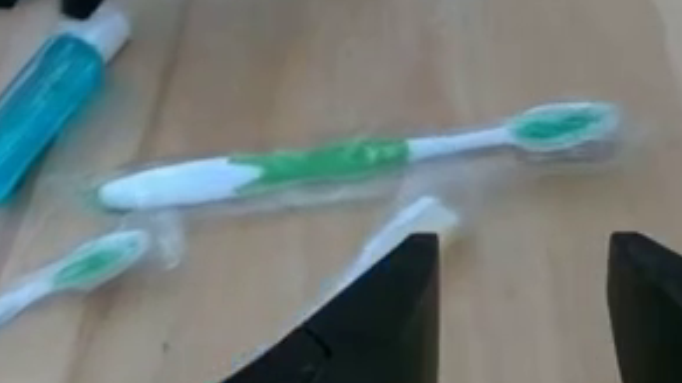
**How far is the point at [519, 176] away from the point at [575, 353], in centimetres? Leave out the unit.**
6

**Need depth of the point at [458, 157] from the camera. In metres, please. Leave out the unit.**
0.24

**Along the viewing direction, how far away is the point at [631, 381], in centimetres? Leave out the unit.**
9

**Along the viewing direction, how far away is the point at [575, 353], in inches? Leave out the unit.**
7

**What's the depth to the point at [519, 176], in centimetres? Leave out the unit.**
22

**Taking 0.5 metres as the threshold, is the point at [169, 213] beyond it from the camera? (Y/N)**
N

